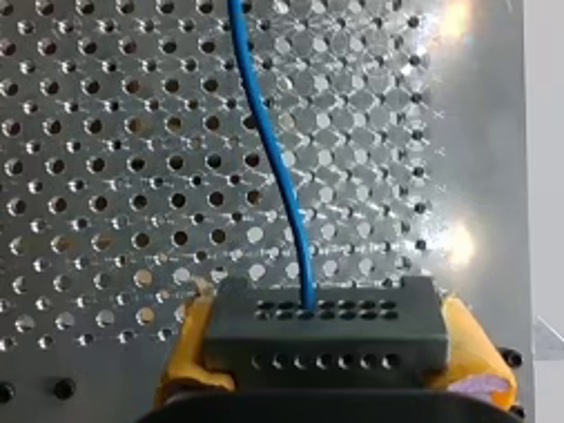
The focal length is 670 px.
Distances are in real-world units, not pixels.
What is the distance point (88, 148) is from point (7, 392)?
0.435 ft

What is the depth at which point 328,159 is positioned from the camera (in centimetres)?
36.3

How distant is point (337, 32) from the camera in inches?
14.11

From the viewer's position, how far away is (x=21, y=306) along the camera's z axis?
0.352 m

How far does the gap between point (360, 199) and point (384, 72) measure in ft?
0.228

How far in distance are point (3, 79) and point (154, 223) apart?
104 mm

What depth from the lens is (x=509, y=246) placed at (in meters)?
0.366

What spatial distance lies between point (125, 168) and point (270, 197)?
0.076 m

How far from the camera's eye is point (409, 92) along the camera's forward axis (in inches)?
14.23

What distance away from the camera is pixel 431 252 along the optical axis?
36.4 centimetres

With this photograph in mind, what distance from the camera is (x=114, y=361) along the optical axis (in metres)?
0.355

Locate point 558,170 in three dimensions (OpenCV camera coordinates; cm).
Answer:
(15.5, -2.3, 37.1)

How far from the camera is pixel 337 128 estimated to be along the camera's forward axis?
1.179 feet

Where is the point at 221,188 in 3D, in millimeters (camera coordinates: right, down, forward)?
(-32, -12, 357)
